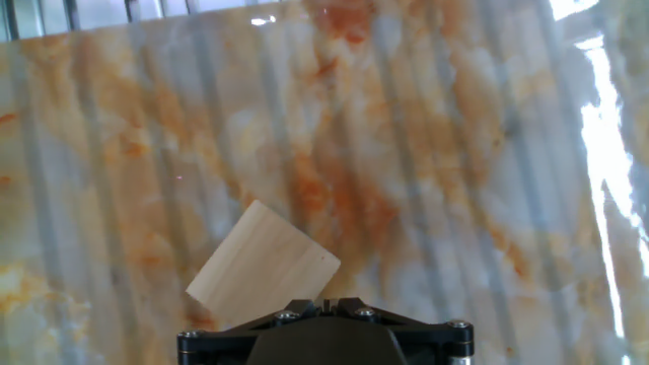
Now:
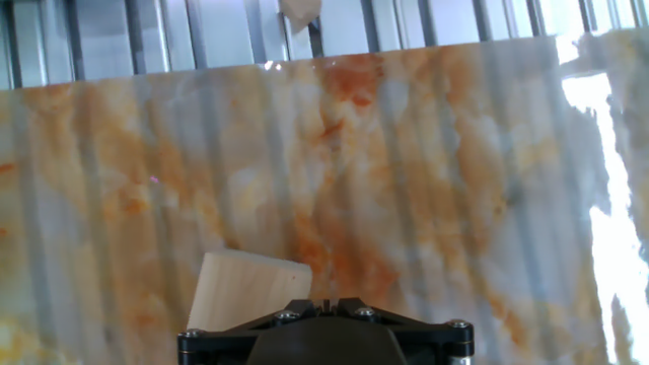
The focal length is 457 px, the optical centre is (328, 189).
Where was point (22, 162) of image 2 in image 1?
[23, 111]
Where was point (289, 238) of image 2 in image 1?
[289, 177]
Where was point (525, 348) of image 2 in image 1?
[528, 279]
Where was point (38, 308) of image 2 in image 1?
[44, 253]
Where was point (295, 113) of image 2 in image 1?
[289, 53]
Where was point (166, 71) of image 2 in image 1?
[159, 17]
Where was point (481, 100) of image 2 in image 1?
[475, 34]
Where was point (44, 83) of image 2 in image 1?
[40, 34]
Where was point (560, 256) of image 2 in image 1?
[559, 185]
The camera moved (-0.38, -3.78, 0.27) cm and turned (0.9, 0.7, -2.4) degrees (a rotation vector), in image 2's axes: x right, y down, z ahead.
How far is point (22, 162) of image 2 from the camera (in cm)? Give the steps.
Same point in image 1: (23, 111)
Lens distortion: small
Without the rotation = (23, 111) rotated by (-0.9, -0.7, 2.4) degrees = (19, 105)
Disparity in y = 105 - 162 = -57 px
Pixels from centre = 105 - 189 = -84 px
Depth = (focal length * move down - pixels from centre * move ahead) / disparity = (457 * (-3.78) - (-84) * 0.27) / (-57) = (-1727.46 - (-22.68)) / (-57) = -1704.78 / (-57) = 29.9 cm
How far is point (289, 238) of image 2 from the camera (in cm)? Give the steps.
Same point in image 1: (289, 177)
Lens distortion: small
Without the rotation = (289, 177) rotated by (-0.9, -0.7, 2.4) degrees = (284, 182)
Disparity in y = 182 - 238 = -56 px
Pixels from centre = 182 - 189 = -7 px
Depth = (focal length * move down - pixels from centre * move ahead) / disparity = (457 * (-3.78) - (-7) * 0.27) / (-56) = (-1727.46 - (-1.89)) / (-56) = -1725.57 / (-56) = 30.8 cm
